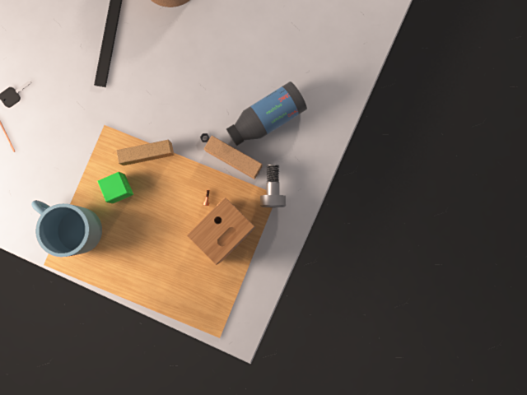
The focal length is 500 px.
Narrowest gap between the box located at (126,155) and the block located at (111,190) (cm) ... 1.3
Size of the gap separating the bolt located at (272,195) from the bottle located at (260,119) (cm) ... 4.1
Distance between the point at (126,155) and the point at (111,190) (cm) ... 5.7
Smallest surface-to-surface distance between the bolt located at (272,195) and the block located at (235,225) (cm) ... 2.7
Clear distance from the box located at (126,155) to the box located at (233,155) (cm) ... 4.8
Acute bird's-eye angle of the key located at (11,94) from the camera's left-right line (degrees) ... 37
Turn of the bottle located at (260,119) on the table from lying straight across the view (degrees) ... 32
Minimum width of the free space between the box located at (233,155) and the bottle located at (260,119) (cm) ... 0.5
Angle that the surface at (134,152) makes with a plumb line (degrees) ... 90
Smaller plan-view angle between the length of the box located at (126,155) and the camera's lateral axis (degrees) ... 12
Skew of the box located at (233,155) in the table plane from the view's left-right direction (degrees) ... 30
